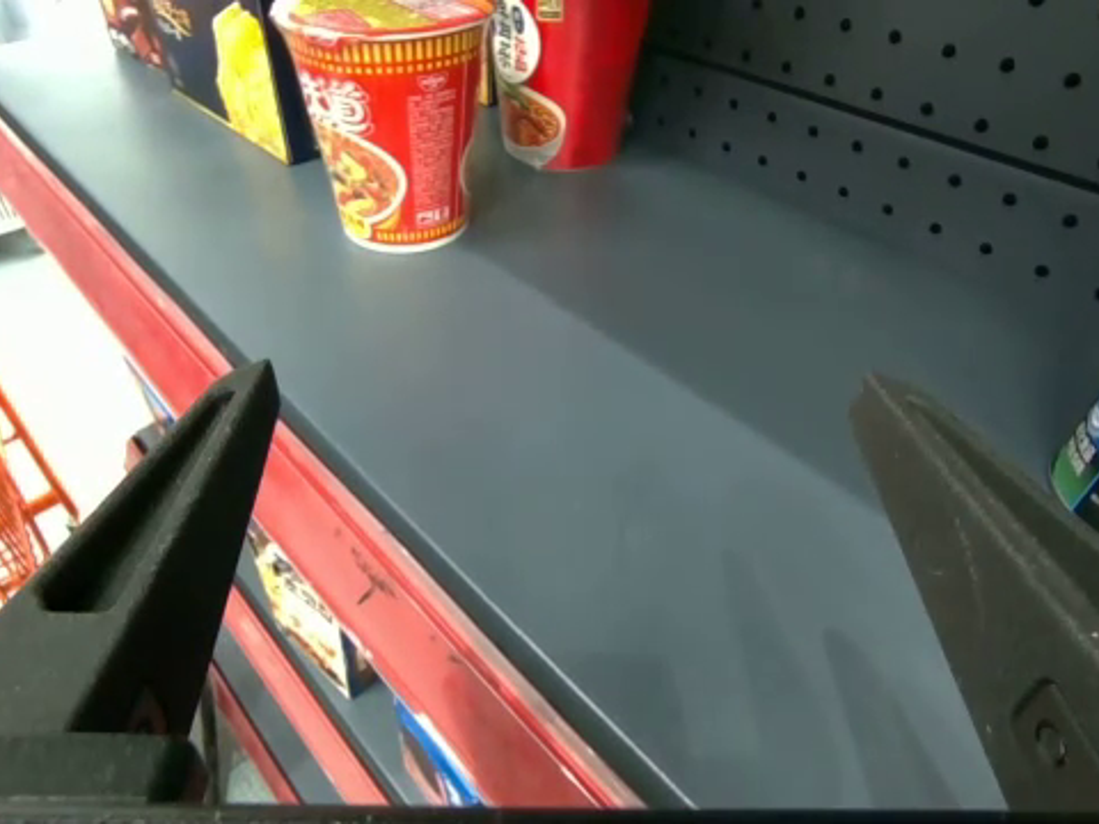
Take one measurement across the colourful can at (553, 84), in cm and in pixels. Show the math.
Actual size: about 8.0 cm
Opposite edges: (497, 84), (628, 84)
Apparent size = 628 - 497 = 131 px
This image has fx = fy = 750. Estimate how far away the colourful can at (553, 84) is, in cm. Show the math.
Depth = focal length * actual size / apparent size = 750 * 8.0 / 131 = 45.8 cm
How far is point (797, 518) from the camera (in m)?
0.273
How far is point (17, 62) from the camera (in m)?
0.590
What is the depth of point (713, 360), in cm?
33.6
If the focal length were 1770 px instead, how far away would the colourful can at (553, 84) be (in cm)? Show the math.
Depth = focal length * actual size / apparent size = 1770 * 8.0 / 131 = 108.1 cm
